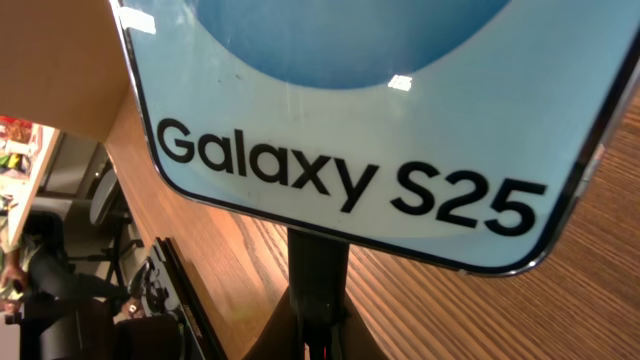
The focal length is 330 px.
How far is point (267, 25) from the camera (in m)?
0.044
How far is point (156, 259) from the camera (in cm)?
42.3
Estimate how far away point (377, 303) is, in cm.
24.2
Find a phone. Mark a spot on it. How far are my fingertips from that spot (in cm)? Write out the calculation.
Where the fingertips would meet: pixel (316, 298), depth ≈ 9.5 cm
Phone: pixel (392, 125), depth ≈ 4.3 cm
Ahead = object depth − fingertip depth = 4.3 − 9.5 = -5.2 cm
Right of the fingertips ≈ 1.0 cm
Down from the fingertips ≈ -4.2 cm
Total distance = √(ahead² + right² + down²) = √((-5.2)² + 1.0² + (-4.2)²) = 6.8 cm
